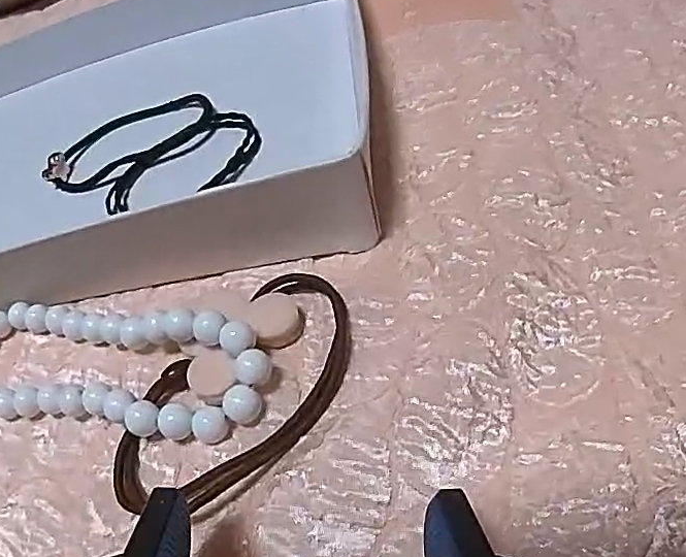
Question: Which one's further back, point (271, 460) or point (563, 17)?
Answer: point (563, 17)

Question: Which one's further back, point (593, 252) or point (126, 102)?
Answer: point (126, 102)

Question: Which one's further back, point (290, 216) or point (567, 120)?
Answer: point (567, 120)

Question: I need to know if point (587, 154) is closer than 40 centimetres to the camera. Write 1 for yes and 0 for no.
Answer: 1

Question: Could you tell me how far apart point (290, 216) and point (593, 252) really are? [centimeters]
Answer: 9 centimetres

